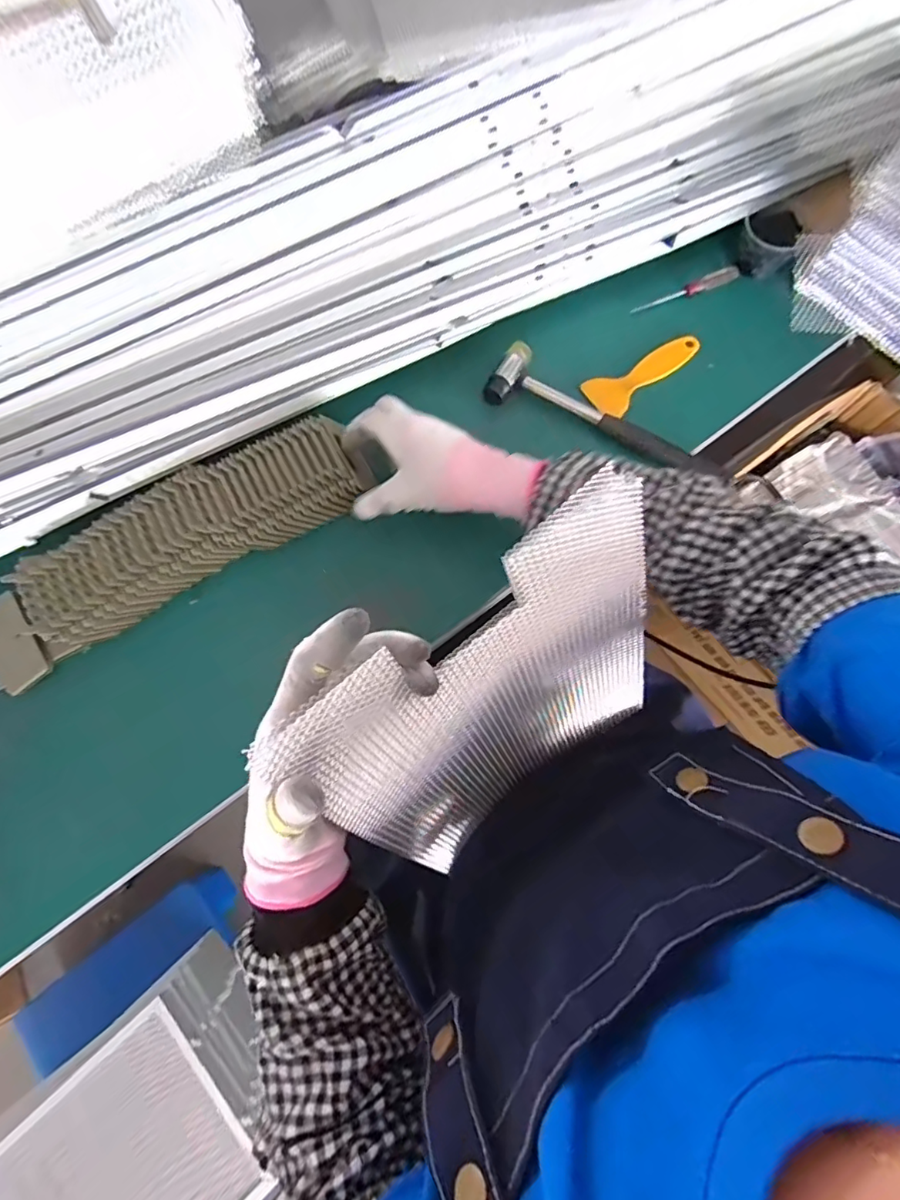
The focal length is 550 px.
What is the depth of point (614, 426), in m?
0.526
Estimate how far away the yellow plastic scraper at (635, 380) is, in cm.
56.1
